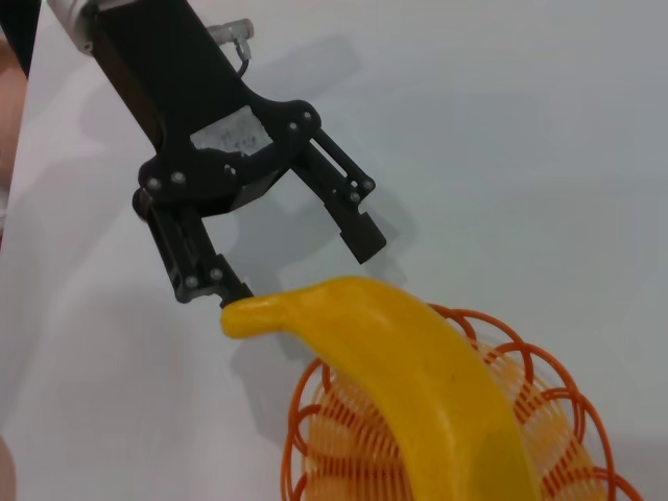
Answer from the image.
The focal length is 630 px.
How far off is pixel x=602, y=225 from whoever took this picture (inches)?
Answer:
13.7 in
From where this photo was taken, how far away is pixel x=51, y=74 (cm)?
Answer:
45.2 cm
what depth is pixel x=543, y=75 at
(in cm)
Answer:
42.2 cm
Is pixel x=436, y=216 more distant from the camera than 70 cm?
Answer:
No
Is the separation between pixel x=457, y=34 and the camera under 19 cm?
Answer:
No
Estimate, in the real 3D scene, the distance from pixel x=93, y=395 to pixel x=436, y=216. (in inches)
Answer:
7.9 in
